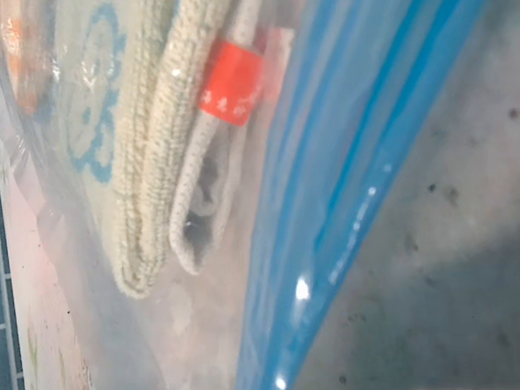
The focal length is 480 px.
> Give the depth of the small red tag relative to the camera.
Somewhere near 0.115 m.
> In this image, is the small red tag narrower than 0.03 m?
Yes
